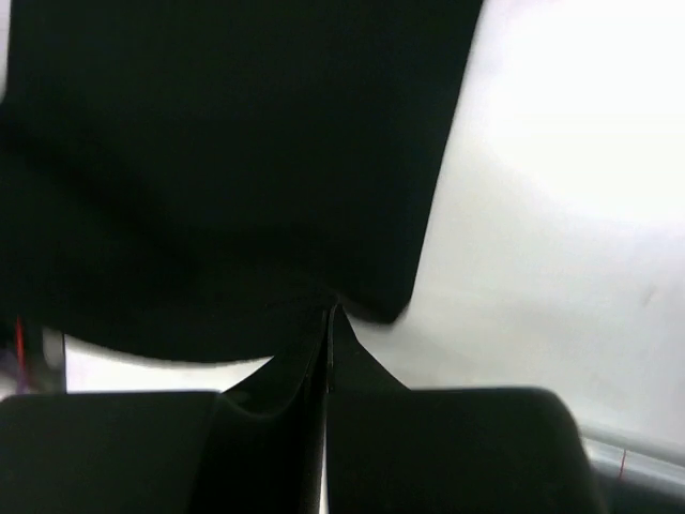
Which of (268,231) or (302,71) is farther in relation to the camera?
(268,231)

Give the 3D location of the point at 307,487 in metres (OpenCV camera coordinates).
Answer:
(-0.006, 0.037, 0.069)

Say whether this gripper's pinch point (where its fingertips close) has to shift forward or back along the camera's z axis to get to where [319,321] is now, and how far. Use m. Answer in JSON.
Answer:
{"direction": "back", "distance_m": 0.020}

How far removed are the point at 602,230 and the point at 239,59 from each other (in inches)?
8.56

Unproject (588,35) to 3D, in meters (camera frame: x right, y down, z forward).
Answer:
(0.116, -0.107, 0.198)

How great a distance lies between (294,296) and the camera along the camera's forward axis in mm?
258

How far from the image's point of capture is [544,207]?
21.5 centimetres

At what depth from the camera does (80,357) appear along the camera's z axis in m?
0.384

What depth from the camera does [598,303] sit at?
0.209 metres

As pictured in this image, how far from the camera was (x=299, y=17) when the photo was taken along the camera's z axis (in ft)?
0.753

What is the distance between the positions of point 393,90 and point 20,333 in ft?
1.368

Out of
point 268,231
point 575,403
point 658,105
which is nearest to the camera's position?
point 658,105

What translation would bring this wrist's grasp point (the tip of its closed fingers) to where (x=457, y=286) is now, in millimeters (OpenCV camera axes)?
(69, -5, 88)

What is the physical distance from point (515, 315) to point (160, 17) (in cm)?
27.7

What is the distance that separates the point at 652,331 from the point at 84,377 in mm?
436

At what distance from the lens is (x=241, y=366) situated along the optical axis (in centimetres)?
30.3

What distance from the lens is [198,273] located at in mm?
275

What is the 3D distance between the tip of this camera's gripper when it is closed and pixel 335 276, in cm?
10.3

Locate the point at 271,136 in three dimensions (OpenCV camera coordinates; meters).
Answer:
(-0.043, -0.073, 0.247)

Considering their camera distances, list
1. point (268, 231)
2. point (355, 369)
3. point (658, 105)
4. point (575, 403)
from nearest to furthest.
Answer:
1. point (355, 369)
2. point (658, 105)
3. point (575, 403)
4. point (268, 231)

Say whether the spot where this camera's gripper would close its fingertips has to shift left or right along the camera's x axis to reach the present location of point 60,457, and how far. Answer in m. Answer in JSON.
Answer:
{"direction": "left", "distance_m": 0.016}

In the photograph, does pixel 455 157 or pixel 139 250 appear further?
pixel 139 250

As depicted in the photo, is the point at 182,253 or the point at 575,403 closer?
the point at 575,403

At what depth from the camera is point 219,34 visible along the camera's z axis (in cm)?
24.5

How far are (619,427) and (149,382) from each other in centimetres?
33.1

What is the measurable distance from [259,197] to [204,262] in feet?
0.192

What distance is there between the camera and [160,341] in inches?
11.18
